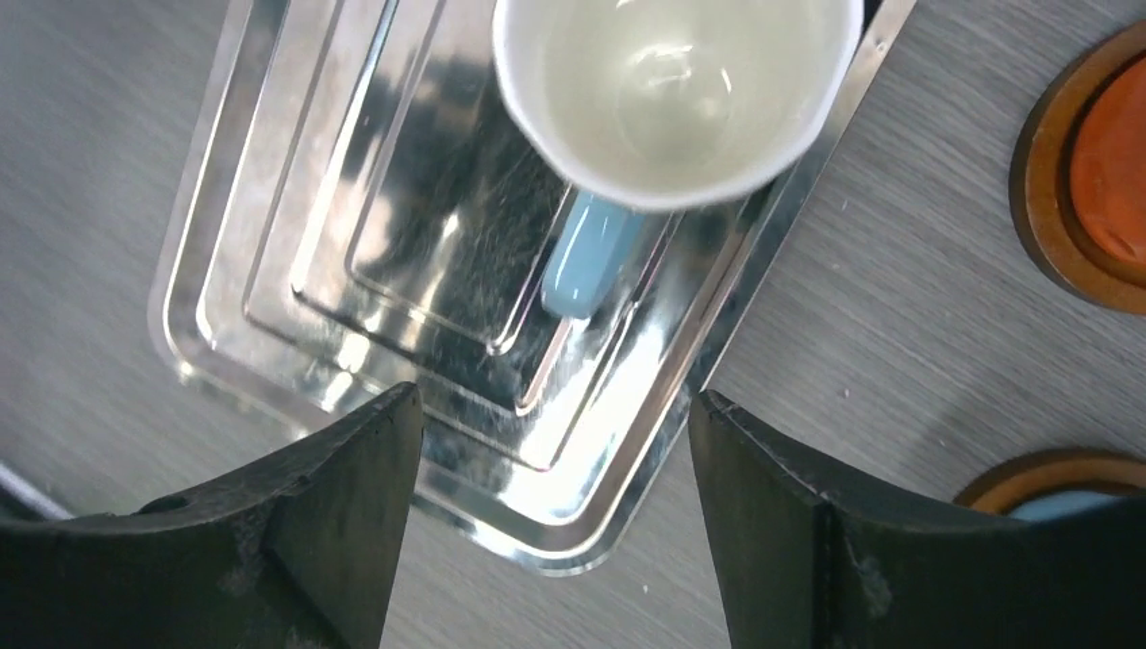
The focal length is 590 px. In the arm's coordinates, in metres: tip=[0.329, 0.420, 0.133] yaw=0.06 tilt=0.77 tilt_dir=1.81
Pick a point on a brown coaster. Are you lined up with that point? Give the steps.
Brown coaster: at (1080, 149)
Where the gripper would land, going straight down: (603, 341)
Error right in the picture ≈ 0.170 m
Error up in the picture ≈ 0.074 m
Picture right, in the arm's axes = (cos(yaw), sin(yaw)) = (cos(0.06), sin(0.06)) = (0.998, 0.060)
Picture up, in the arm's axes = (-sin(yaw), cos(yaw)) = (-0.060, 0.998)
Move = error right × picture right + error up × picture up = 0.170 × (0.998, 0.060) + 0.074 × (-0.060, 0.998) = (0.165, 0.084) m
Target = tip + move = (0.329, 0.420) + (0.165, 0.084) = (0.494, 0.504) m
Distance to move = √(0.165² + 0.084²) = 0.185 m
Lined up (within 0.02 m)? 0.185 ≥ 0.02, so no
